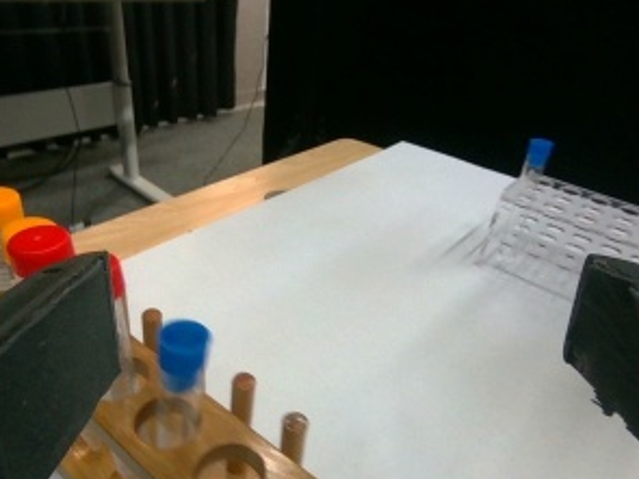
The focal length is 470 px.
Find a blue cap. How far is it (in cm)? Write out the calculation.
Location: (183, 334)
Edge pixels: (184, 319), (184, 389)
Size in pixels = 389 - 319 = 70 px
Actual size ≈ 2.2 cm
Depth = focal length · actual size / size in pixels = 470 · 2.2 / 70 = 14.8 cm
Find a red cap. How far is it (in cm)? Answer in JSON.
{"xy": [40, 248], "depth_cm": 16.2}
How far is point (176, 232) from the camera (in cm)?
46.7
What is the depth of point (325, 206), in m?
0.503
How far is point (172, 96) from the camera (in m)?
2.353
